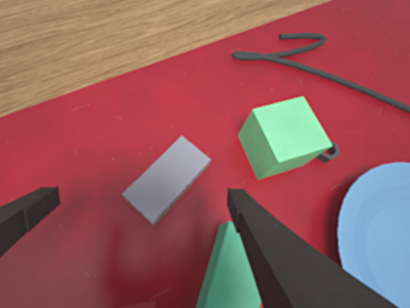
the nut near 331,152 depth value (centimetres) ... 24.2
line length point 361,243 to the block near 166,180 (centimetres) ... 16.9
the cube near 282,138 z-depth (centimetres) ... 19.0
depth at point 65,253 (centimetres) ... 18.1
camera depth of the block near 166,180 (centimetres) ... 19.4
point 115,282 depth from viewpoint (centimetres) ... 17.9
